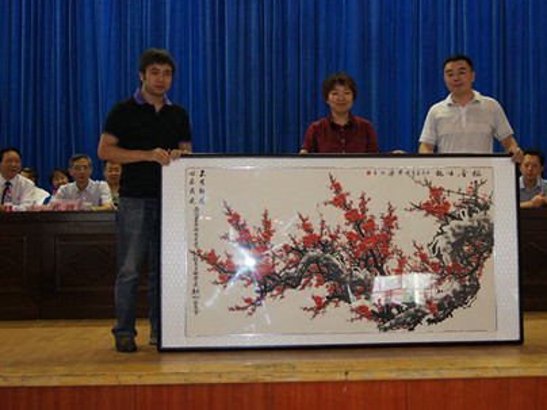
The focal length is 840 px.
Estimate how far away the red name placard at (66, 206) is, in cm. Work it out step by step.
Endpoints: (48, 206), (80, 206)
Physical size ~ 23.0 cm
Size in the image = 80 - 48 = 32 px
Depth = focal length * physical size / size in the image = 840 * 23.0 / 32 = 603.8 cm
